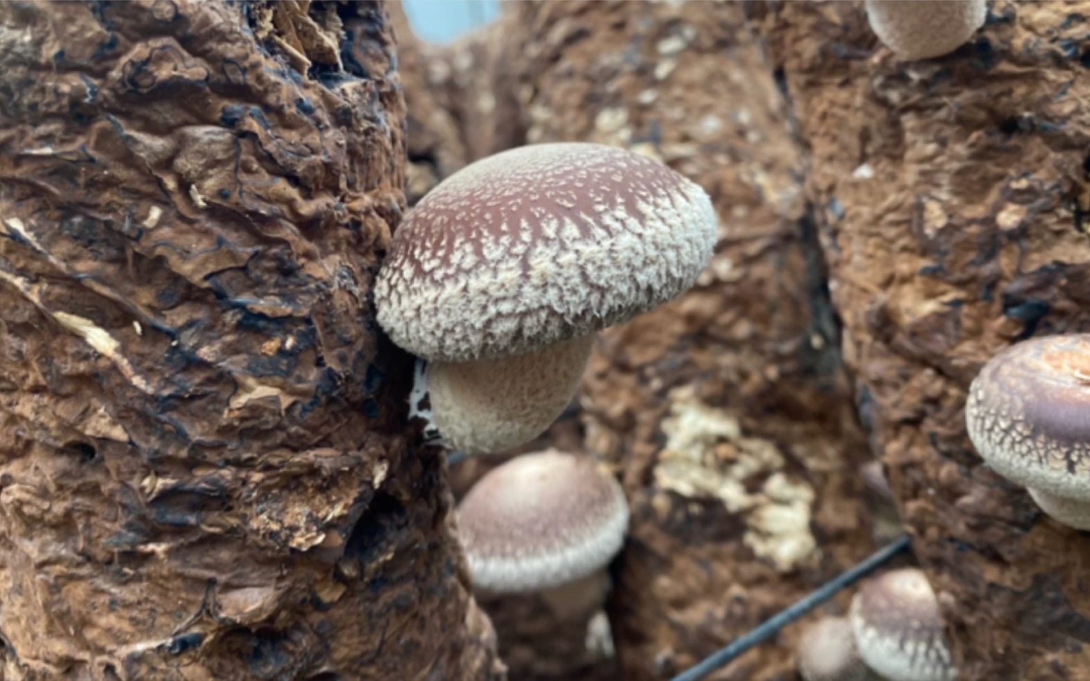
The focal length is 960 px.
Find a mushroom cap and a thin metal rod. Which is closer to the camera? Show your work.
Mushroom cap: at (542, 251), depth ≈ 15.6 cm
Thin metal rod: at (794, 611), depth ≈ 24.5 cm
Comparison: 15.6 < 24.5
Answer: mushroom cap
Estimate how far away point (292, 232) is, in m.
0.159
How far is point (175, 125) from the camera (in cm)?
14.7
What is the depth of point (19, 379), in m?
0.160
